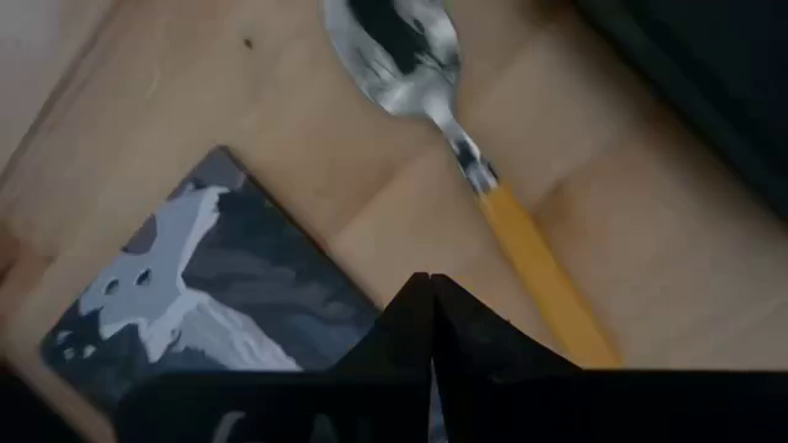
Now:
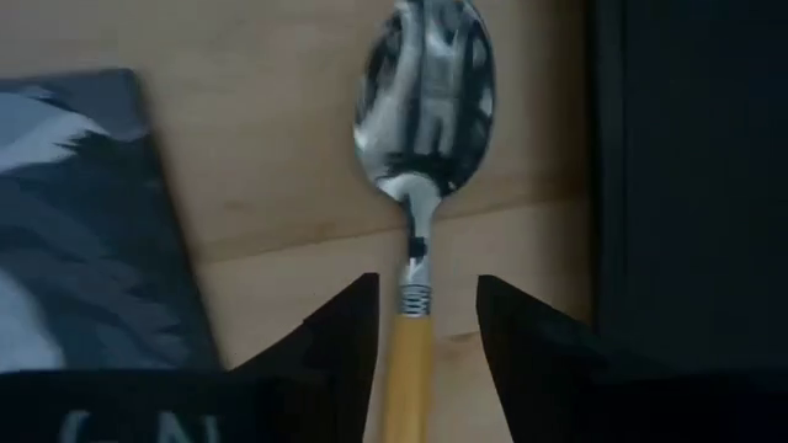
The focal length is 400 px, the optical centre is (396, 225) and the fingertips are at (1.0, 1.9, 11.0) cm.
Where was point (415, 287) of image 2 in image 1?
[476, 172]
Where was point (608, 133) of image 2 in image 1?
out of view
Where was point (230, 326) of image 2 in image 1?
[369, 276]
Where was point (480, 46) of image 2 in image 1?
out of view
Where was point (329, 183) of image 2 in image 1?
[369, 133]
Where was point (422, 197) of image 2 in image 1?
[433, 96]
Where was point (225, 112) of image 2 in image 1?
[281, 131]
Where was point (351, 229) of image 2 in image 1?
[405, 156]
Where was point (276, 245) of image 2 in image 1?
[364, 199]
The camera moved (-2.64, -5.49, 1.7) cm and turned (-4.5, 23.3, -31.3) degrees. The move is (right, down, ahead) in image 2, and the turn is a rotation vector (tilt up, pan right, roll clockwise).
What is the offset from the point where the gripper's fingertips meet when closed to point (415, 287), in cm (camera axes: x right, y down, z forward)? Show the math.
In image 1: (476, 172)
Lens distortion: small
With the camera's turn undone = (476, 172) rotated by (4.5, -23.3, 31.3) degrees = (344, 147)
Parallax in y = 147 − 287 = -140 px
Pixels from centre = 147 − 225 = -78 px
Depth = (focal length × move down − pixels from centre × move ahead) / parallax = (400 × (-5.49) − (-78) × 1.7) / (-140) = (-2196 − (-132.6)) / (-140) = -2063.4 / (-140) = 14.7 cm
Right of the camera = (x − centre x) × depth / focal length = (415 − 396) × 14.7 / 400 = 0.7 cm
Down from the camera = (y − centre y) × depth / focal length = (287 − 225) × 14.7 / 400 = 2.3 cm
From the fingertips = (right, down, depth) − fingertips = (0.7, 2.3, 14.7) − (1.0, 1.9, 11.0) = (-0.3, 0.4, 3.7) cm
Would the fingertips close on that exact spot? no
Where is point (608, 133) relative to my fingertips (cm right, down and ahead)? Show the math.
In image 1: out of view, so can't triangulate
Depth by eye ≈ 12.8 cm
Right of the camera = (x − centre x) × depth / focal length = (608 − 396) × 12.8 / 400 = 6.8 cm
Down from the camera = (y − centre y) × depth / focal length = (133 − 225) × 12.8 / 400 = -2.9 cm
From the fingertips = (right, down, depth) − fingertips = (6.8, -2.9, 12.8) − (1.0, 1.9, 11.0) = (5.8, -4.8, 1.8) cm
Would the fingertips close on that exact spot? no
